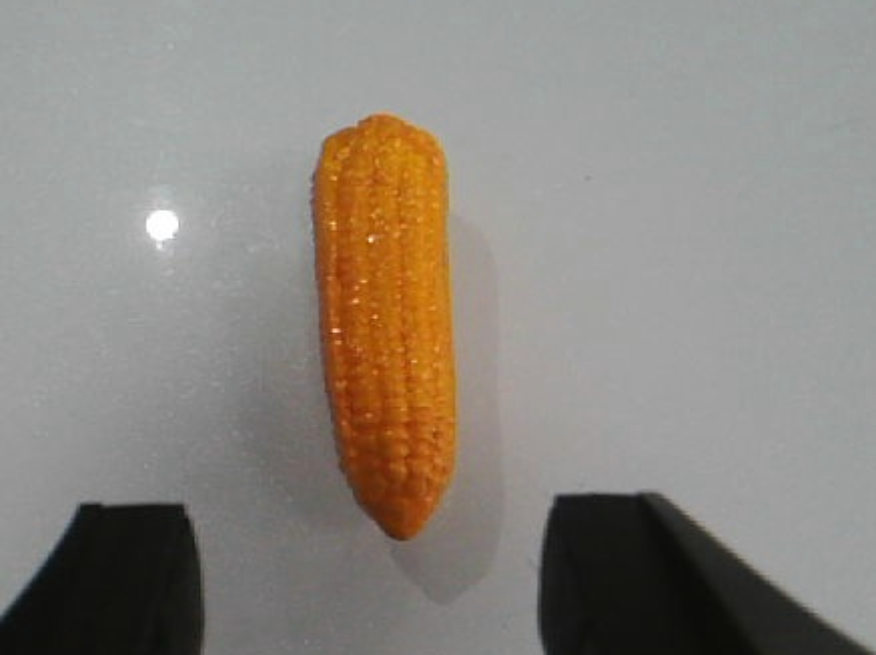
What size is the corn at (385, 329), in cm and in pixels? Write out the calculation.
True size ≈ 13.6 cm
Endpoints: (377, 115), (393, 537)
Apparent size = sqrt((393 - 377)^2 + (537 - 115)^2) = 422 px
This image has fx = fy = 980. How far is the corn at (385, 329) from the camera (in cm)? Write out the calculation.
Distance = focal length * true size / apparent size = 980 * 13.6 / 422 = 31.6 cm
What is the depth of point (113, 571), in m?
0.10
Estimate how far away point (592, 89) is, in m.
0.37
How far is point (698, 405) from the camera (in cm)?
31.7
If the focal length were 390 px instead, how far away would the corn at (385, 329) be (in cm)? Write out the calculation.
Distance = focal length * true size / apparent size = 390 * 13.6 / 422 = 12.6 cm
